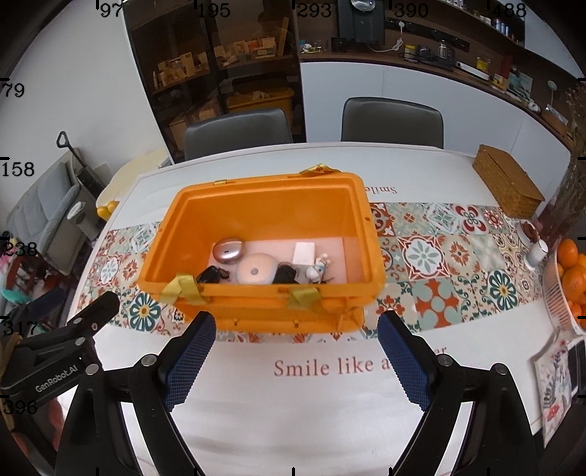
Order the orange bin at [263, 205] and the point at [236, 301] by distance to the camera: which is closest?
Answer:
the point at [236, 301]
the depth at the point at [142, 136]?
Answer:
128.2 cm
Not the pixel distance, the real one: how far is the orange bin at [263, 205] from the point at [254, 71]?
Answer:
146.4 cm
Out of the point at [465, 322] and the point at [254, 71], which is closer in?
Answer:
the point at [465, 322]
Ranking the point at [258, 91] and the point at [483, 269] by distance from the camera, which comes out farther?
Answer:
the point at [258, 91]
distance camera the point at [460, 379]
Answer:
6.0 cm
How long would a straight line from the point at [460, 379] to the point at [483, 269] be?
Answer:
43.8 cm
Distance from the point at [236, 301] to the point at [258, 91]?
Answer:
139.6 cm
